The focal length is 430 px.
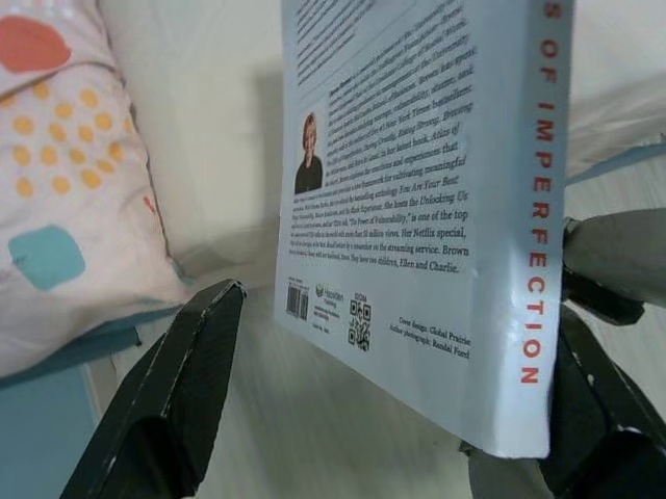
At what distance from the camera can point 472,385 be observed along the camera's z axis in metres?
0.085

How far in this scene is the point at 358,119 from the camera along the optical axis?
150 mm

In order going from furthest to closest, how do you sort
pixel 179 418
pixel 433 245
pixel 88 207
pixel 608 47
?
pixel 88 207 > pixel 608 47 > pixel 433 245 > pixel 179 418

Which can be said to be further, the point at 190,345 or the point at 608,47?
the point at 608,47

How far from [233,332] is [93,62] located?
40.5 cm

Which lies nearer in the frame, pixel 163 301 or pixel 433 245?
pixel 433 245

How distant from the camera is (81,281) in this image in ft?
1.152

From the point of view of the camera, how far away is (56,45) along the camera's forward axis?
370 mm

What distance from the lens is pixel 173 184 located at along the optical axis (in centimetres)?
40.5

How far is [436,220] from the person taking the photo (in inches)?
4.10

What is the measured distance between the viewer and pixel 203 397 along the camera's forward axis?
0.264ft

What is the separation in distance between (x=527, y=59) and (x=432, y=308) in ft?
0.185

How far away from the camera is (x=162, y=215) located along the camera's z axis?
1.342 feet

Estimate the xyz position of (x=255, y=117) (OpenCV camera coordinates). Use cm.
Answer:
(-7.4, -11.8, 38.3)

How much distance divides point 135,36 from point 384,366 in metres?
0.445

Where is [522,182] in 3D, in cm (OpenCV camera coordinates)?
(3.5, -1.2, 7.9)

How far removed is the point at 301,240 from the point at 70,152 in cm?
26.9

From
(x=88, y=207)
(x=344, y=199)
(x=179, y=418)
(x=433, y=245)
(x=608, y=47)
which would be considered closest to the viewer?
(x=179, y=418)

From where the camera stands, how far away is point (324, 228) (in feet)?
0.574

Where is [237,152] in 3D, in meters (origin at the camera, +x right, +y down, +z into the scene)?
(-0.091, -0.087, 0.386)

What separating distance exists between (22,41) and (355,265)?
0.385m

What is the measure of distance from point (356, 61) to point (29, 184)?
0.310 meters
